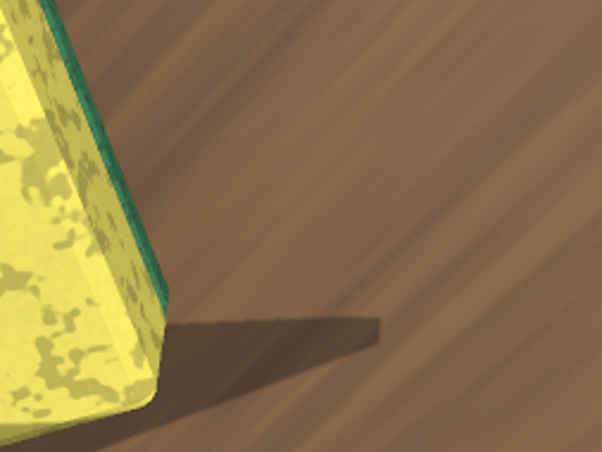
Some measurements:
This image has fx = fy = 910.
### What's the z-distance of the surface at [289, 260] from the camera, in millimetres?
118 millimetres.

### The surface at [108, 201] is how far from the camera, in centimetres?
10.0 centimetres.

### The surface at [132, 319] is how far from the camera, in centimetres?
9.6 centimetres.

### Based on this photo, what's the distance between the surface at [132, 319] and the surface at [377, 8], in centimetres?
4.6 centimetres.

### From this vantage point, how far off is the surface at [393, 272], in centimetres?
12.0 centimetres.

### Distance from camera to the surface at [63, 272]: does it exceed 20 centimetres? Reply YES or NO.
NO.

